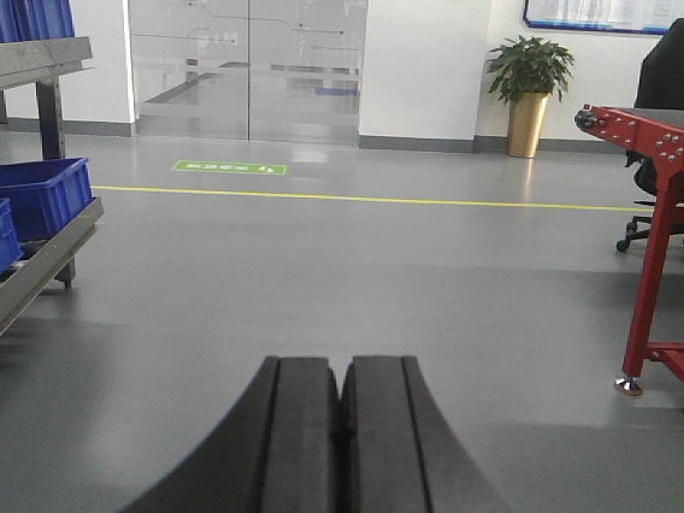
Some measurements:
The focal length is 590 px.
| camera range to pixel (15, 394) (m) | 1.58 |
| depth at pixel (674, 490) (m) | 1.41 |
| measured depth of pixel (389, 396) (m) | 0.10 |
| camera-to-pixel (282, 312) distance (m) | 2.05 |
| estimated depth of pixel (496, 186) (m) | 3.75 |
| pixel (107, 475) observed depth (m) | 1.34 |
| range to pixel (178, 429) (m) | 1.49 |
